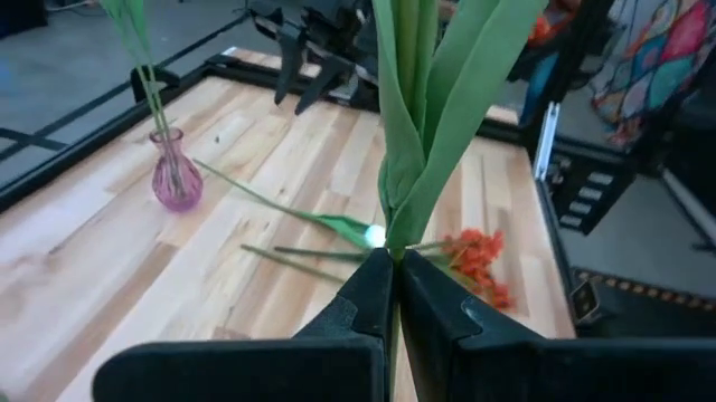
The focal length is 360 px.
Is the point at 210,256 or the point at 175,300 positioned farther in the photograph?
the point at 210,256

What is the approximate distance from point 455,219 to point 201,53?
10.252 ft

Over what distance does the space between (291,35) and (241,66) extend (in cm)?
49.2

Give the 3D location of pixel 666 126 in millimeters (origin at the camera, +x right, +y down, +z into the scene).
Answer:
(589, -151, 694)

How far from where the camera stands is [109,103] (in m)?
2.236

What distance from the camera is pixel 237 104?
0.737 m

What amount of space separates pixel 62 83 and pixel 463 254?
2.941m

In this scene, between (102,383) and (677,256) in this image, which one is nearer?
(102,383)

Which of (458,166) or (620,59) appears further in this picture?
(620,59)

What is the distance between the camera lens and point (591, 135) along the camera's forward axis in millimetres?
2902

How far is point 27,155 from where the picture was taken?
5.800 feet

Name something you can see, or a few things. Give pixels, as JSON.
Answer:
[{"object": "long leaves", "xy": [448, 112]}]

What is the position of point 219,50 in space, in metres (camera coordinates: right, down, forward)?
(-1.221, -1.324, 3.095)

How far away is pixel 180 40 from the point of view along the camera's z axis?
3.137m

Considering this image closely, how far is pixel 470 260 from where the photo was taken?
46.3 cm

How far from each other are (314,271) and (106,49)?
10.881 feet

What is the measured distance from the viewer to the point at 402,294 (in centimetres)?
9.2

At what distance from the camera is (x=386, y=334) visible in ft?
0.204
